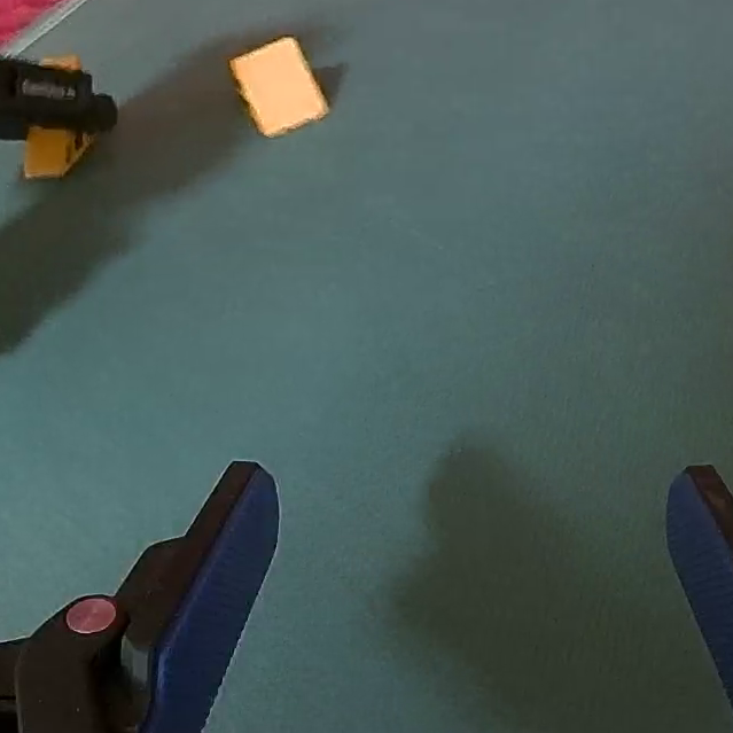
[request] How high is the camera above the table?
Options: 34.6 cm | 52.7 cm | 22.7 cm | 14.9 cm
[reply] 14.9 cm
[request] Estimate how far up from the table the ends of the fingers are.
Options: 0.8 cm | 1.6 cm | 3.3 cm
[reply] 3.3 cm
